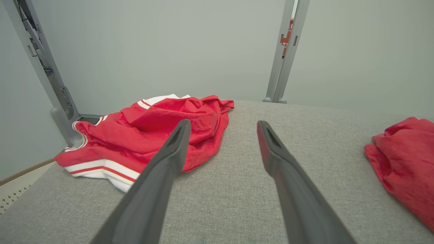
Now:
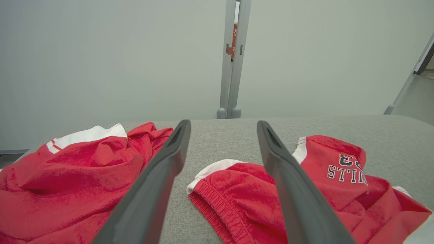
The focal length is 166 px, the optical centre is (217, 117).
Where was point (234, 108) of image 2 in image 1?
[280, 99]
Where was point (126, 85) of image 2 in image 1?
[186, 68]
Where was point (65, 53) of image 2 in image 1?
[142, 37]
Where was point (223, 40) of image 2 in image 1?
[278, 31]
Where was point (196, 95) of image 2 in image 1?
[245, 83]
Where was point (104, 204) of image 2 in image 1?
[193, 139]
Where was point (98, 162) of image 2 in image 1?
[189, 111]
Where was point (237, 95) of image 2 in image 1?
[284, 86]
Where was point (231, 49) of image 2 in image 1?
[285, 40]
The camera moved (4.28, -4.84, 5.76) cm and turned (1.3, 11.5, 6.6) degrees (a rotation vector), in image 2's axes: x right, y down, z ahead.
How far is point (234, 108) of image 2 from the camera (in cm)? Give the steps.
Match in image 1: (280, 99)
Lens distortion: small
With the camera's turn undone = (280, 99) rotated by (-1.3, -11.5, -6.6) degrees = (242, 99)
Disparity in y = 99 - 108 = -9 px, too small to triangulate
Depth ≈ 72.2 cm
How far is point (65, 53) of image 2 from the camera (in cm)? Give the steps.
Match in image 1: (142, 37)
Lens distortion: too large to triangulate
Depth ≈ 51.0 cm
